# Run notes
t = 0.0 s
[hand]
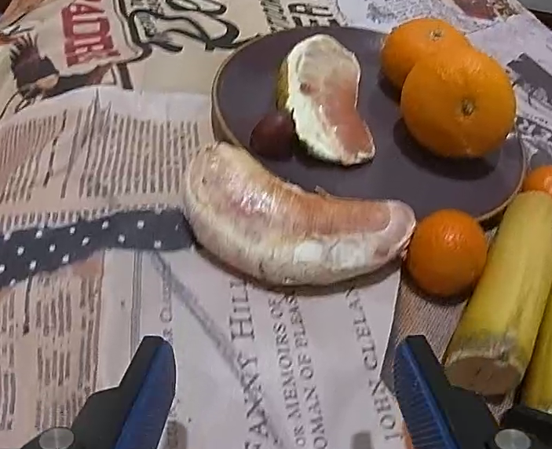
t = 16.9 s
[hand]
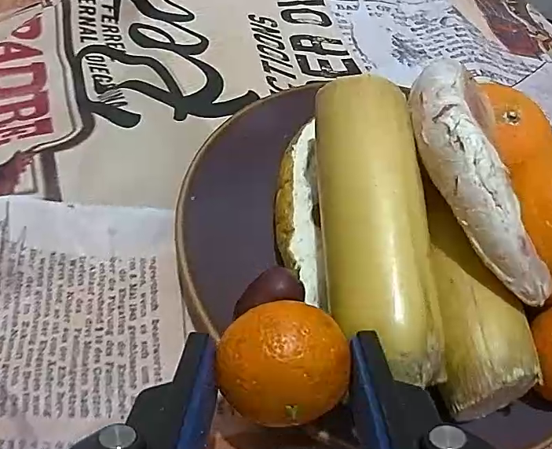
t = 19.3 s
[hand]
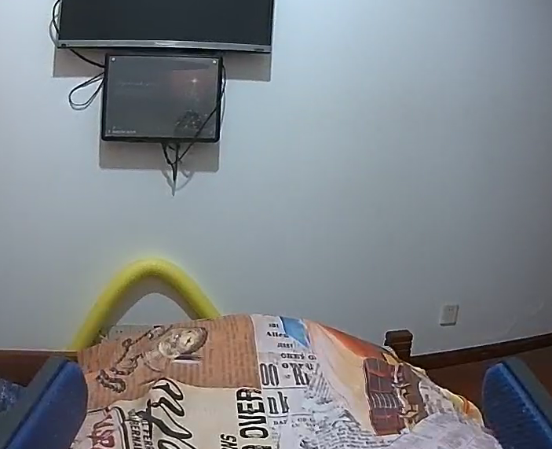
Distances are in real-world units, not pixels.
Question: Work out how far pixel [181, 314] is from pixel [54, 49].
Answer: About 104.8 cm.

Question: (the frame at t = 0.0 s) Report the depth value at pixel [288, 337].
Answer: Pixel [288, 337] sits about 18.6 cm away.

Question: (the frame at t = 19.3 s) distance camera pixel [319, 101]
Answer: I'd estimate 170.8 cm.

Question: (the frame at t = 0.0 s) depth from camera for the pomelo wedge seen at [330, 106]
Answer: Roughly 26.7 cm from the viewpoint.

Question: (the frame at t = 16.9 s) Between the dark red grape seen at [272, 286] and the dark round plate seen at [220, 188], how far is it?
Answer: Approximately 5.5 cm.

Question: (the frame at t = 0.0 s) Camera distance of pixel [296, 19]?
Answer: 40.8 cm.

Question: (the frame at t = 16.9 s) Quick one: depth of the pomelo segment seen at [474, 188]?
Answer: Looks like 13.5 cm.

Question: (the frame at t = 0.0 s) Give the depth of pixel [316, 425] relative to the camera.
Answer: It's about 16.3 cm away.

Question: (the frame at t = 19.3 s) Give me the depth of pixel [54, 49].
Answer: 145.8 cm, roughly.

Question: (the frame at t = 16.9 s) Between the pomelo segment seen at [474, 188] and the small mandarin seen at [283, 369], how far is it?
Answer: Around 7.8 cm, point to point.

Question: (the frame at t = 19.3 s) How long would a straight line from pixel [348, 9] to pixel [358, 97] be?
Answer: I'd say 34.1 cm.

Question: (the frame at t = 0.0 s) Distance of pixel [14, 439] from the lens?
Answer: Approximately 14.9 cm.

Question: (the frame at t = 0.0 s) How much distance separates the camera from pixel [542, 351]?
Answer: 16.7 cm or so.

